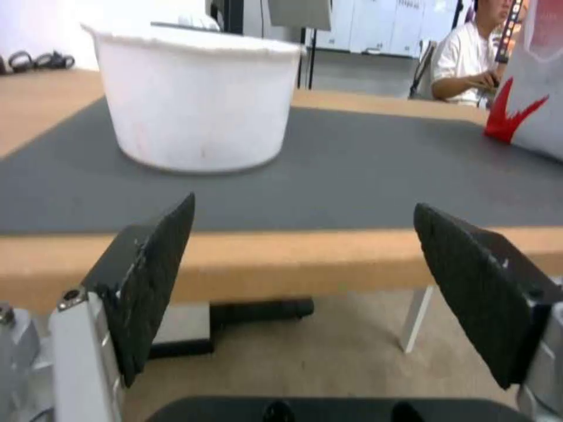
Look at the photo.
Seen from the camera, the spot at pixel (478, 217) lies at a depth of 0.299 metres.
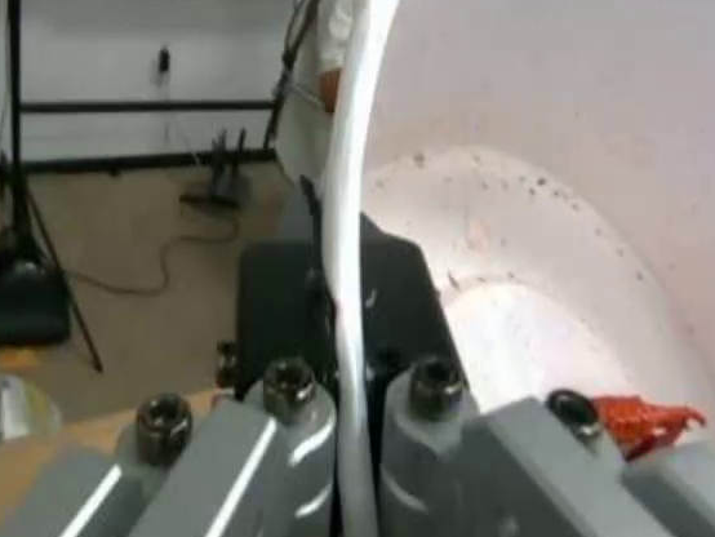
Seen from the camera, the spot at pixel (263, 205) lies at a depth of 3.084 metres.
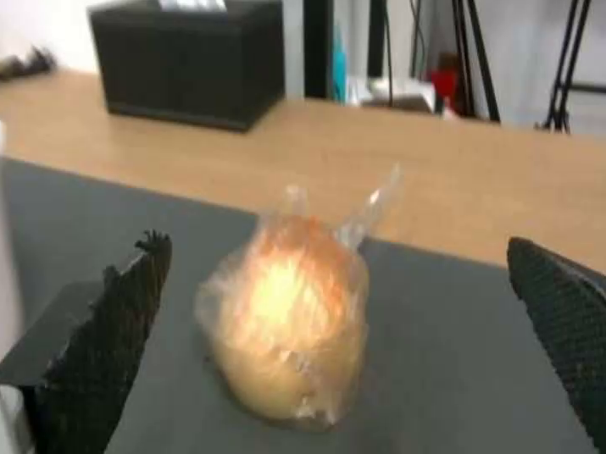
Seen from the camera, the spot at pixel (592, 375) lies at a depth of 0.089 metres.
